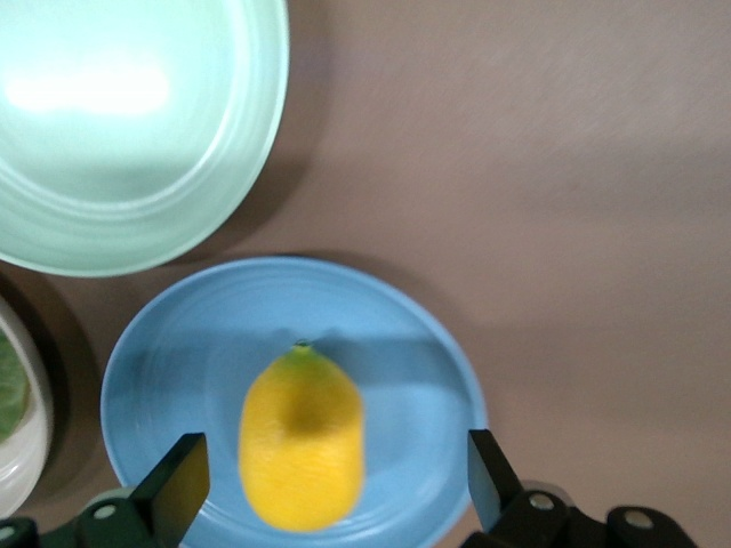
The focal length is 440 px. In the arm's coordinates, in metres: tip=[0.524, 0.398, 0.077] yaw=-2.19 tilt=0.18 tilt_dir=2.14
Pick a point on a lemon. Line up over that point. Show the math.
Lemon: at (300, 434)
Going straight down, the gripper lands at: (350, 380)
Offset right in the picture ≈ -0.018 m
Offset up in the picture ≈ -0.012 m
Picture right, in the arm's axes = (cos(yaw), sin(yaw)) = (cos(-2.19), sin(-2.19)) = (-0.580, -0.814)
Picture up, in the arm's axes = (-sin(yaw), cos(yaw)) = (0.814, -0.580)
Move = offset right × picture right + offset up × picture up = -0.018 × (-0.580, -0.814) + (-0.012) × (0.814, -0.580) = (0.001, 0.022) m
New position = tip + move = (0.524, 0.398) + (0.001, 0.022) = (0.525, 0.420) m
Distance to move = √(0.001² + 0.022²) = 0.022 m
Lined up before moving (within 0.02 m)? 0.022 ≥ 0.02, so no
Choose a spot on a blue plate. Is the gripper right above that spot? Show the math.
Blue plate: at (186, 360)
Going straight down, the gripper lands at: (350, 380)
Offset right in the picture ≈ -0.092 m
Offset up in the picture ≈ -0.007 m, after correcting for the viewing angle (in raw pixels, the point is above the landing spot)
Picture right, in the arm's axes = (cos(yaw), sin(yaw)) = (cos(-2.19), sin(-2.19)) = (-0.580, -0.814)
Picture up, in the arm's axes = (-sin(yaw), cos(yaw)) = (0.814, -0.580)
Move = offset right × picture right + offset up × picture up = -0.092 × (-0.580, -0.814) + (-0.007) × (0.814, -0.580) = (0.048, 0.079) m
New position = tip + move = (0.524, 0.398) + (0.048, 0.079) = (0.572, 0.477) m
Distance to move = √(0.048² + 0.079²) = 0.092 m
Lined up (within 0.02 m)? 0.092 ≥ 0.02, so no
